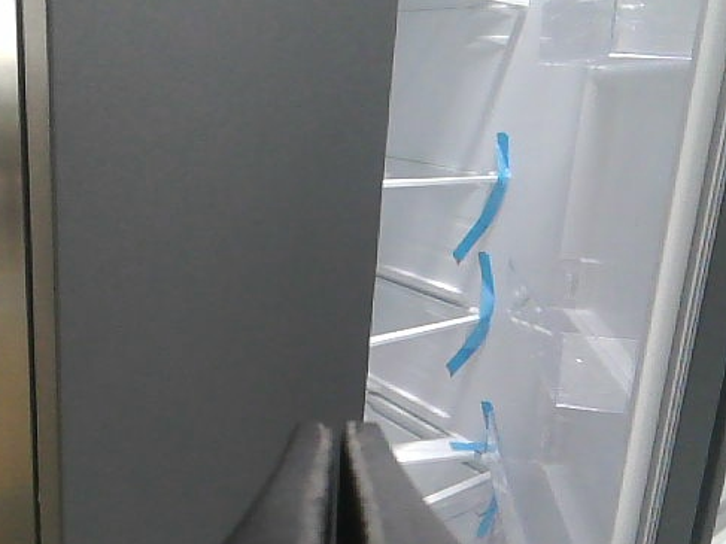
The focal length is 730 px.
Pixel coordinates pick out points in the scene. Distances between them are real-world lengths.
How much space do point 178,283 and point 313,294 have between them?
13.8 cm

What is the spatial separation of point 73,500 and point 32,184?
262 millimetres

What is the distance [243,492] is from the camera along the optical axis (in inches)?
28.08

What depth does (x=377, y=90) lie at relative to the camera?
0.683 meters

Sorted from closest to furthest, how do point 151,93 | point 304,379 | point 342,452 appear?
point 342,452
point 151,93
point 304,379

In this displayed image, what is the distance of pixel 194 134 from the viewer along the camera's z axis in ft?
1.946

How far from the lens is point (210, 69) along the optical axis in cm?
58.6

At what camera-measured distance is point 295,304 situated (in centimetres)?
69.1

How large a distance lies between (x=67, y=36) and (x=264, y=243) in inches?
9.24

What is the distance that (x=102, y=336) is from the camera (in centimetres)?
58.3

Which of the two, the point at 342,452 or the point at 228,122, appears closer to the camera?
the point at 342,452

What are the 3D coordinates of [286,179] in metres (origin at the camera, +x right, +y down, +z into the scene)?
(-0.068, -0.083, 0.654)

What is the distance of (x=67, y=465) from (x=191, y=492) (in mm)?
125

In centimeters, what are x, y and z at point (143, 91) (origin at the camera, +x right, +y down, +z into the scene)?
(-16.9, -13.9, 55.9)

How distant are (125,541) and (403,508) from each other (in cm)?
63.5

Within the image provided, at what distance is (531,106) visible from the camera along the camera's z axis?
3.146 ft

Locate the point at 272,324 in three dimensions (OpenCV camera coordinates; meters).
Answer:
(-0.085, 0.049, 0.681)

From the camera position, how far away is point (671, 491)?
0.738 m

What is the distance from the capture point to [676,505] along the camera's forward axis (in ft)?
2.439

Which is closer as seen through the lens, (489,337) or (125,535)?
(125,535)

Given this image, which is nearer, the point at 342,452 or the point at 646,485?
the point at 342,452

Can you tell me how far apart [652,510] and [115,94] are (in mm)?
641

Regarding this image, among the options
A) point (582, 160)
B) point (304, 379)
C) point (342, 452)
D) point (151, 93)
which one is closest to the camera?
point (342, 452)
